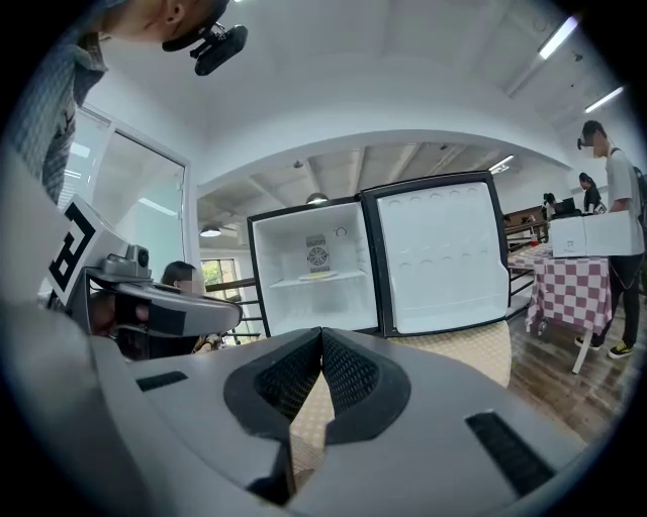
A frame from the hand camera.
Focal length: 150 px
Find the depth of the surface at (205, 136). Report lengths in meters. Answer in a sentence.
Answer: The z-distance from the camera to the surface at (205, 136) is 1.399 meters.
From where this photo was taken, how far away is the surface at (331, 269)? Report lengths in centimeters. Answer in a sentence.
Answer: The surface at (331, 269) lies at roughly 68.6 centimeters from the camera.
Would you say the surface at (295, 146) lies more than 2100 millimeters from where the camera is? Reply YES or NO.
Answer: NO.
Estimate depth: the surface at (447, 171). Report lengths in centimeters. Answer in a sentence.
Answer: The surface at (447, 171) appears at a camera distance of 346.7 centimeters.
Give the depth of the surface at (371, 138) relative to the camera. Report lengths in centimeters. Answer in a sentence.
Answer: The estimated depth of the surface at (371, 138) from the camera is 130.2 centimeters.
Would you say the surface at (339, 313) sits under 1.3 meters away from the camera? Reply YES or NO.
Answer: YES.
